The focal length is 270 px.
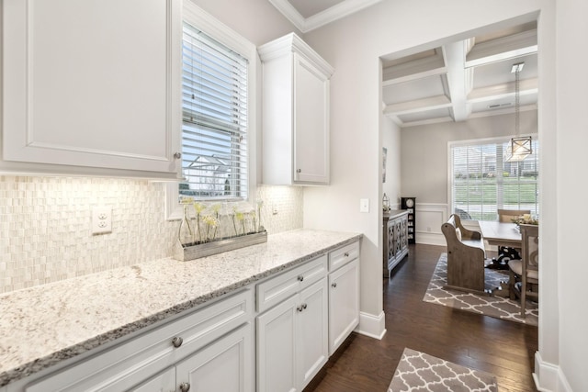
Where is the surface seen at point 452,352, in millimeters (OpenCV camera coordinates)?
(1306, 1287, 2234)

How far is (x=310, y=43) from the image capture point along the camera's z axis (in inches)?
112

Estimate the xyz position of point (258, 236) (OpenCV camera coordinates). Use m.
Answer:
(-0.27, 0.30, 2.04)

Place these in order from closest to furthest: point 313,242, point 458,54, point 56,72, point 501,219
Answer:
point 56,72, point 313,242, point 458,54, point 501,219

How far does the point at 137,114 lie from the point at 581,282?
7.69 ft

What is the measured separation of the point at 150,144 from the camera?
122 centimetres

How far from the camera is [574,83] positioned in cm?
150

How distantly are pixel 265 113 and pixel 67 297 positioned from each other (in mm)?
1770

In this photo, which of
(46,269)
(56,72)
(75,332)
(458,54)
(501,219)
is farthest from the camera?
(501,219)

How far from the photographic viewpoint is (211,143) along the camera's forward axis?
191cm

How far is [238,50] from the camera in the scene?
6.81 ft

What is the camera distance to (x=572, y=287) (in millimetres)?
1534

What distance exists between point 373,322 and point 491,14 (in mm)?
2627

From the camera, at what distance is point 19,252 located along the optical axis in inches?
43.1

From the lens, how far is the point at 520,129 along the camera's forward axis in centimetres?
559

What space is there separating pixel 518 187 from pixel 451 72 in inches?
144

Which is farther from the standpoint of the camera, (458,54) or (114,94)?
(458,54)

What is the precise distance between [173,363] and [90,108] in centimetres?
99

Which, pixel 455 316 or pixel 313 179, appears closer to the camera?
pixel 313 179

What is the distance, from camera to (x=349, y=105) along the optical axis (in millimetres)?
2576

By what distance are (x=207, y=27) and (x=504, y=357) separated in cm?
334

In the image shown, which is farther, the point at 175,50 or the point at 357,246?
the point at 357,246

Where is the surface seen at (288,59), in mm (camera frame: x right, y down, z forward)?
(-40, -1082, 2143)
